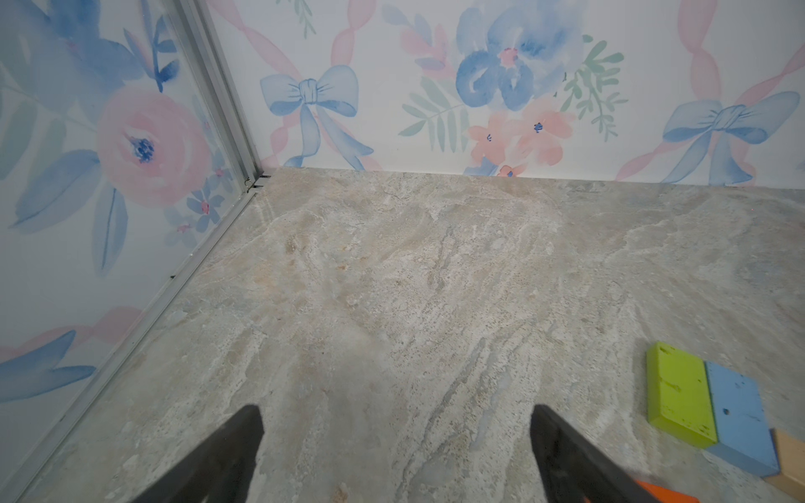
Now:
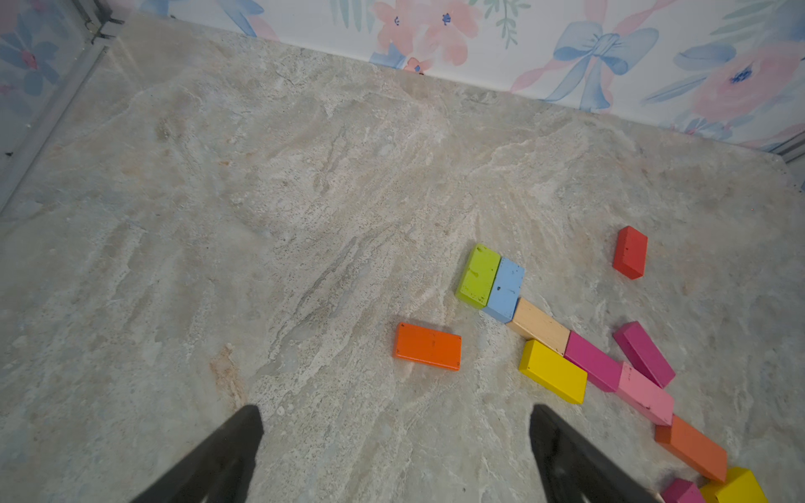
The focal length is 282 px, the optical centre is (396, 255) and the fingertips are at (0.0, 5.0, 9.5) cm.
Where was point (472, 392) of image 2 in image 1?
out of view
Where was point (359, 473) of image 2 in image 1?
out of view
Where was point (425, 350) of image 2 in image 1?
out of view
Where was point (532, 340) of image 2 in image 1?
out of view
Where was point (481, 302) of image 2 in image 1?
[706, 435]
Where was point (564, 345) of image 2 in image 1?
out of view
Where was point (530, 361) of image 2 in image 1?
out of view
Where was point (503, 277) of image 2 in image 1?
[724, 393]
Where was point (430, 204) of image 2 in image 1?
[567, 296]
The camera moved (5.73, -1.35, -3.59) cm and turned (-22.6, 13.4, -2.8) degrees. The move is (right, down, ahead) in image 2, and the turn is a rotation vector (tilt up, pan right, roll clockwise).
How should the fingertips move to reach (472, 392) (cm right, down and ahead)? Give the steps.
Match in image 1: out of view, so can't triangulate
Depth by eye ≈ 25.7 cm
Right of the camera ≈ 6.9 cm
Down from the camera ≈ 11.7 cm
Offset = (right, down, depth) - fingertips = (6.9, 11.7, 25.7) - (0.0, 5.0, 9.5) = (6.9, 6.7, 16.2) cm
If I closed now, would that point be between the fingertips? no
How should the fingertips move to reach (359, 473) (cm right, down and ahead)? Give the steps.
Match in image 1: out of view, so can't triangulate
Depth by eye ≈ 21.9 cm
Right of the camera ≈ -2.9 cm
Down from the camera ≈ 15.8 cm
Offset = (right, down, depth) - fingertips = (-2.9, 15.8, 21.9) - (0.0, 5.0, 9.5) = (-2.9, 10.8, 12.4) cm
If I closed now, would that point be between the fingertips? no
